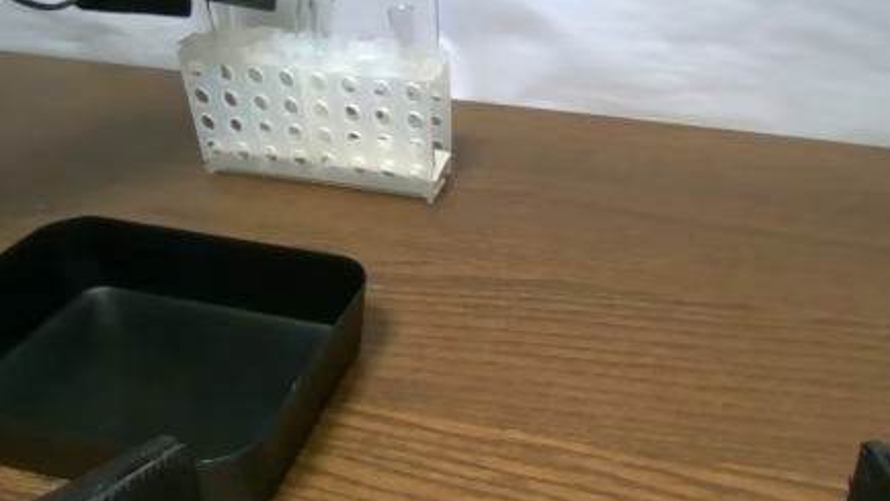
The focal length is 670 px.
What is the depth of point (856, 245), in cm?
45.0
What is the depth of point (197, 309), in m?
0.366
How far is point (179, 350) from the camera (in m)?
0.340
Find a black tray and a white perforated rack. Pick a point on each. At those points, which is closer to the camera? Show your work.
Black tray: at (130, 331), depth ~ 34.9 cm
White perforated rack: at (322, 107), depth ~ 43.7 cm
Compare the depths: 34.9 < 43.7
Answer: black tray
